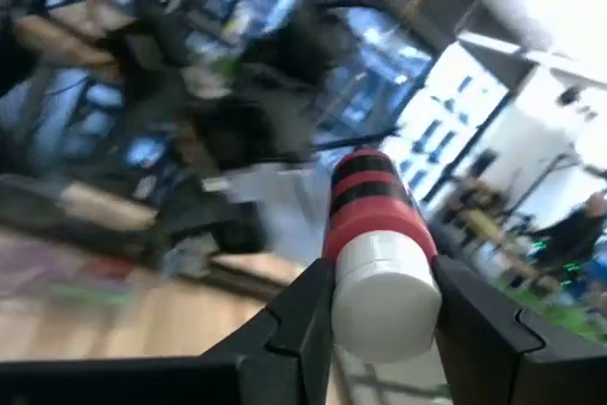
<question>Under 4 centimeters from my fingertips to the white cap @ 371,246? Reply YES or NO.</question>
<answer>YES</answer>
